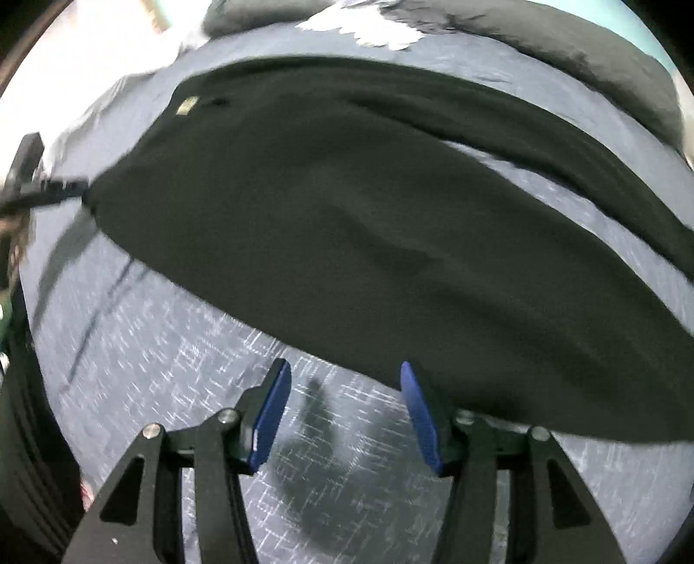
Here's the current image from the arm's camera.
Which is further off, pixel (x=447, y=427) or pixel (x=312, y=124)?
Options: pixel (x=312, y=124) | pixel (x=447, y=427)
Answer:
pixel (x=312, y=124)
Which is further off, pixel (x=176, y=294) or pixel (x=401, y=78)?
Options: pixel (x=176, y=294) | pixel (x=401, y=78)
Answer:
pixel (x=401, y=78)
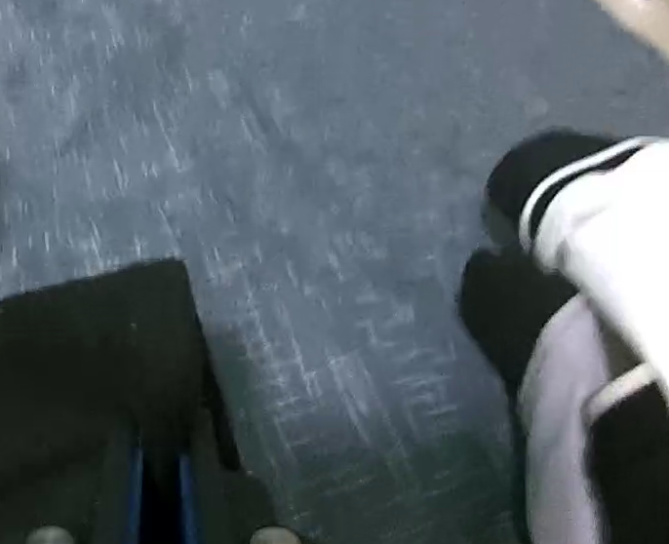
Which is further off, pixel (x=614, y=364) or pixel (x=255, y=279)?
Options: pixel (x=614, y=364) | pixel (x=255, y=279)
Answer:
pixel (x=255, y=279)
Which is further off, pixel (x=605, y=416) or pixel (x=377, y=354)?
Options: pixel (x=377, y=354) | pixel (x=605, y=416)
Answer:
pixel (x=377, y=354)
